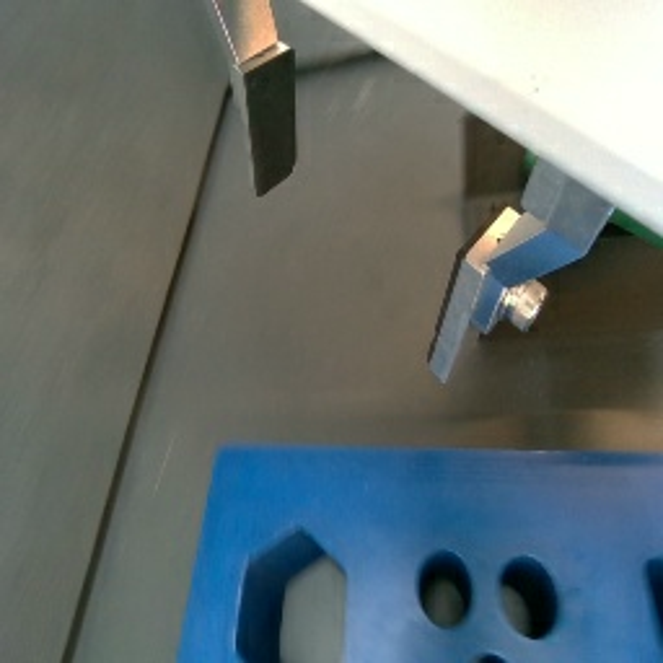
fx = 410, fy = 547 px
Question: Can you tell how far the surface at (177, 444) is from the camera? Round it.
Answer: 0.24 m.

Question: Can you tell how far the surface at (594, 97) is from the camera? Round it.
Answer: 0.06 m.

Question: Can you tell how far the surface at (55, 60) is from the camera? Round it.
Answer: 0.29 m.

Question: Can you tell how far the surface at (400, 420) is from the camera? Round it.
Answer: 0.22 m.

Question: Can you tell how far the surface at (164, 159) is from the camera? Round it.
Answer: 0.32 m.

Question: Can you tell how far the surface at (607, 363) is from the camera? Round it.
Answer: 0.21 m.

